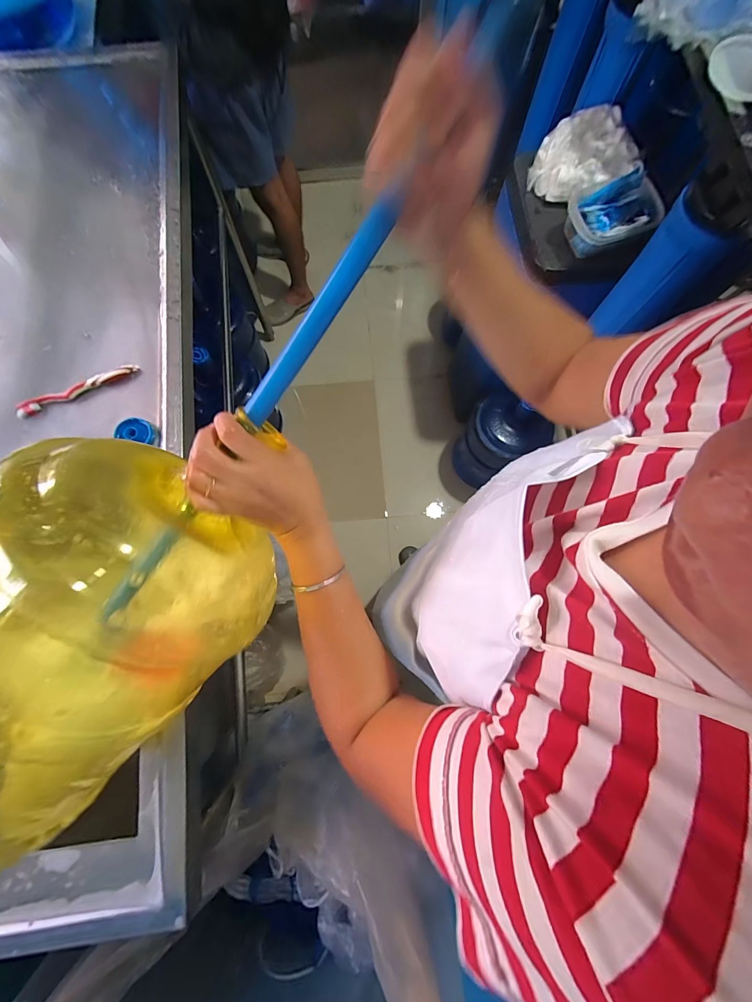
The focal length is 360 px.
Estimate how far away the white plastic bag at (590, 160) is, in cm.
77.1
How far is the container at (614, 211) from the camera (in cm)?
72.7
